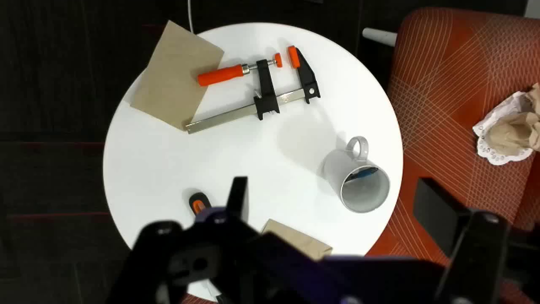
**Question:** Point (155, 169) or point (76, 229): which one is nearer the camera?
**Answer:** point (155, 169)

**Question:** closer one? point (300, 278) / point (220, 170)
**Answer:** point (300, 278)

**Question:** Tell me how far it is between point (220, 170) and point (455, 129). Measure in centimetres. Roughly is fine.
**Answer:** about 78 centimeters

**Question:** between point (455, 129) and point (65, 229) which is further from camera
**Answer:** point (65, 229)

